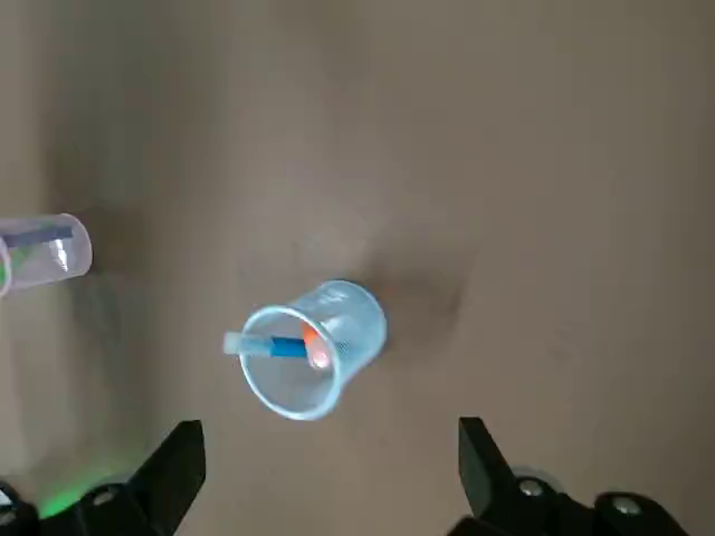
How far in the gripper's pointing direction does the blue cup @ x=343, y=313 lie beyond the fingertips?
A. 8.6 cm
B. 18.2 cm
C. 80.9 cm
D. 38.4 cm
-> B
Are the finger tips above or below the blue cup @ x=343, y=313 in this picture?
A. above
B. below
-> B
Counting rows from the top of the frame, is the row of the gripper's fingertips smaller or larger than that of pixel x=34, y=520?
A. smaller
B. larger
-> A
